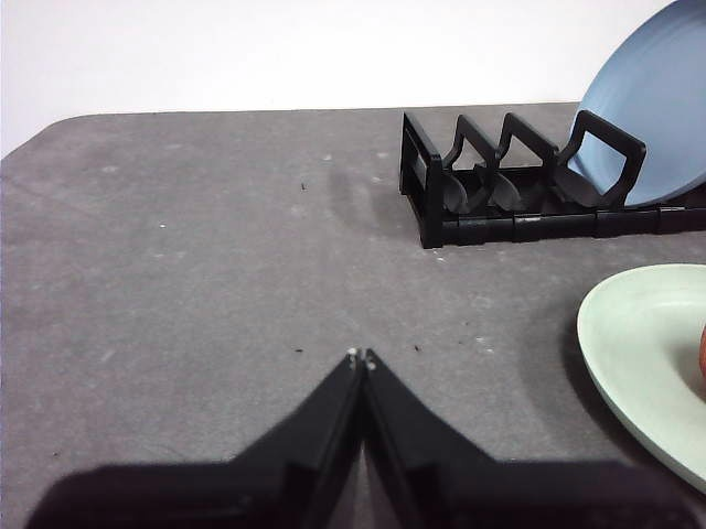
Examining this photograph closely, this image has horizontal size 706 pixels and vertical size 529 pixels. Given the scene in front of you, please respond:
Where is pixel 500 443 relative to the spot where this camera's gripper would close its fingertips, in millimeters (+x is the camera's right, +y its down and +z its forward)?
(70, 63, 120)

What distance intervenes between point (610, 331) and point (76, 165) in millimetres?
554

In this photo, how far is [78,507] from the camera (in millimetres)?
52

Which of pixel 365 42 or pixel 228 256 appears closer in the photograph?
pixel 228 256

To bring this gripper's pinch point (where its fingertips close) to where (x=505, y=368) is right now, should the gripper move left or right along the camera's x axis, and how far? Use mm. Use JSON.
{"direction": "right", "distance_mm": 85}

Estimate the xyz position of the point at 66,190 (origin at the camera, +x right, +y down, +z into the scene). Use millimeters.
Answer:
(-295, -75, 505)

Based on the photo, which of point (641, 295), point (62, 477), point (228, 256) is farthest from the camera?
point (228, 256)

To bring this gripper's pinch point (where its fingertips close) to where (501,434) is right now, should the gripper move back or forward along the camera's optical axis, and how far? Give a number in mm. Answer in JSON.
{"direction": "forward", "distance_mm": 124}

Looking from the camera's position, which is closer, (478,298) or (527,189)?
(478,298)

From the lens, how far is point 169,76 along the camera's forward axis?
0.714 metres

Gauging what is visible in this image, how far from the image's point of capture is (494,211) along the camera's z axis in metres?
0.417

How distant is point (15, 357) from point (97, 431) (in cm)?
9.1

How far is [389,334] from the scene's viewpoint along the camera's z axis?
320 mm

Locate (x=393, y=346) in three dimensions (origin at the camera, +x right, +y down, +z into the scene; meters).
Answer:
(0.020, 0.051, 0.311)

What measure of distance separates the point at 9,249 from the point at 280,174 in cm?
25.2

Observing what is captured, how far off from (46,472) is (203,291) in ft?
0.487

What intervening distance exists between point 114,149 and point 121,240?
23.8 centimetres

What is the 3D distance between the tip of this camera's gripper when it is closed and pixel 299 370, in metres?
0.169

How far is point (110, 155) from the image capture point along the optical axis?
22.96 inches

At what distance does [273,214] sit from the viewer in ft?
1.506

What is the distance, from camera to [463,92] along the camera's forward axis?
0.764m

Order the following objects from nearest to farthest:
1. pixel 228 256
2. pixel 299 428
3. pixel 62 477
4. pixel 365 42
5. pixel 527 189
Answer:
pixel 299 428 < pixel 62 477 < pixel 228 256 < pixel 527 189 < pixel 365 42

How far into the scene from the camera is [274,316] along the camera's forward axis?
1.098 ft

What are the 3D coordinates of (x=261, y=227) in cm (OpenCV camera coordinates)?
(-8.7, -3.3, 43.8)

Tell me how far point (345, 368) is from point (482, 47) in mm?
726

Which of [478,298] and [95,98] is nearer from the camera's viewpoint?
[478,298]

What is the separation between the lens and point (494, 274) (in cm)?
37.5
